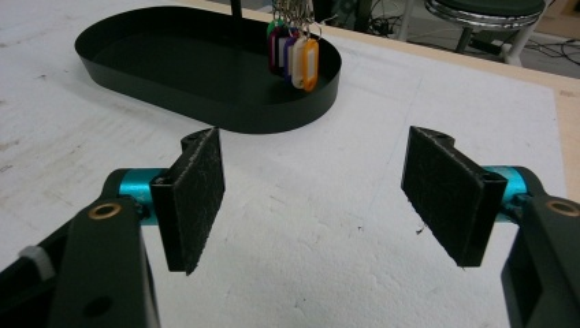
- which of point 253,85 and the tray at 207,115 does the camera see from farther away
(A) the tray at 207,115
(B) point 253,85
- (B)
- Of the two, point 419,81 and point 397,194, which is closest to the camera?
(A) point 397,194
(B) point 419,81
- (A)
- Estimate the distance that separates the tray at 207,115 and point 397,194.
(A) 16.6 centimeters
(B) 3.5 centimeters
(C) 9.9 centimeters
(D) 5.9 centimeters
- (A)
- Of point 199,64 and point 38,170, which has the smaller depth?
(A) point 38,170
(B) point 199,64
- (A)
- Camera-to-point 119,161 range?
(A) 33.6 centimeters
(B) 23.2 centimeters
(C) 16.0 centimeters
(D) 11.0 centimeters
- (B)
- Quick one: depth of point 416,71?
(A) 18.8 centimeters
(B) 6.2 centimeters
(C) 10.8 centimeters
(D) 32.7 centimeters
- (D)
